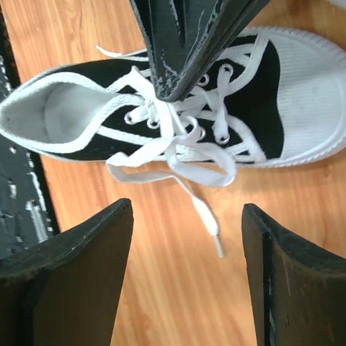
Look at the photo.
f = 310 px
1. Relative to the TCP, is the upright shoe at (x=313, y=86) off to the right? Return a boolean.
true
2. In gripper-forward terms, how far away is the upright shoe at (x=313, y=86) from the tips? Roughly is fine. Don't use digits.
seventy millimetres
